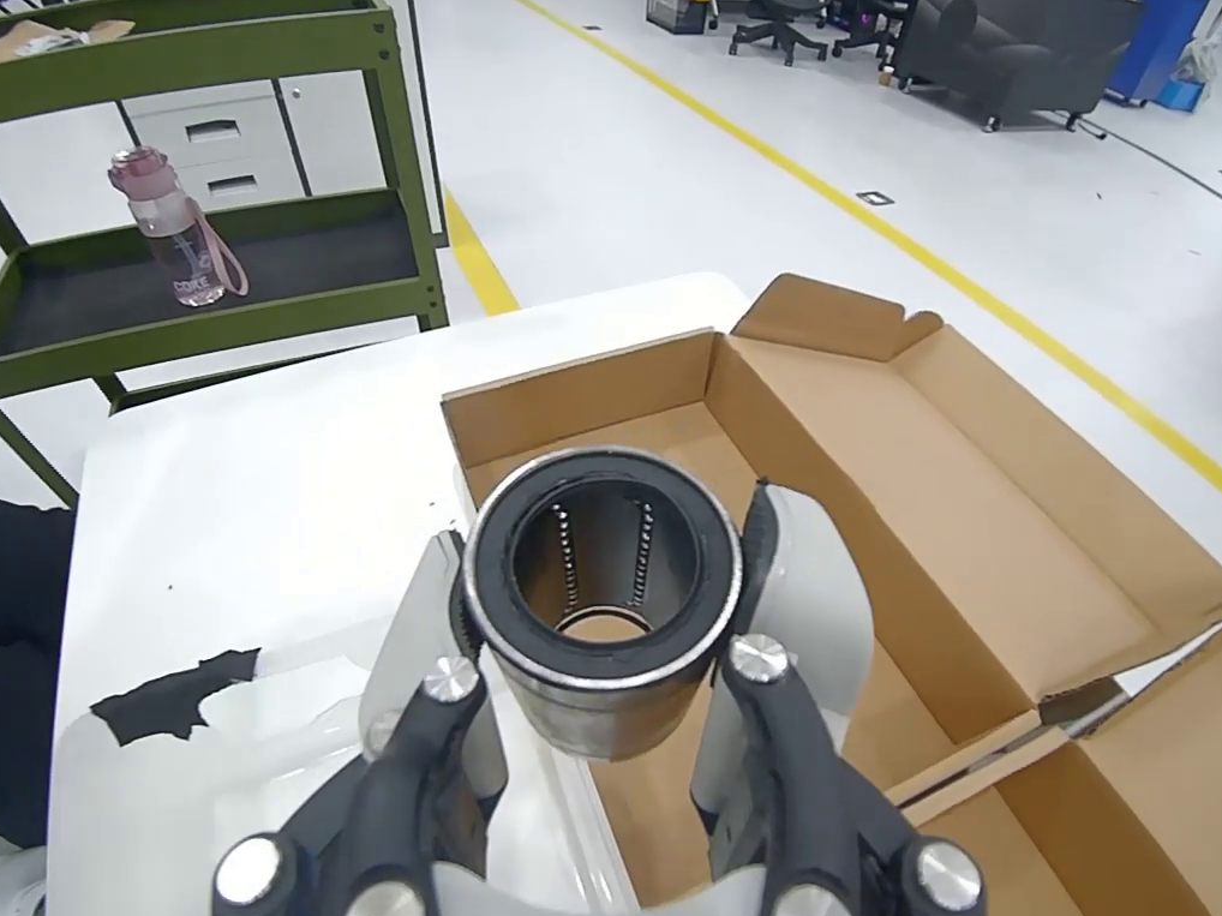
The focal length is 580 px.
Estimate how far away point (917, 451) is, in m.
0.402
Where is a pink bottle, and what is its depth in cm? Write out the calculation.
Location: (193, 258)
Opposite edges: (148, 242), (202, 211)
Size in the image = sqrt((202 - 148)^2 + (242 - 211)^2) = 62 px
Physical size ≈ 8.8 cm
Distance = focal length * physical size / size in the image = 580 * 8.8 / 62 = 82.3 cm
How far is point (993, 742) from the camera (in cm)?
24.6
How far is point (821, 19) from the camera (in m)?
3.252
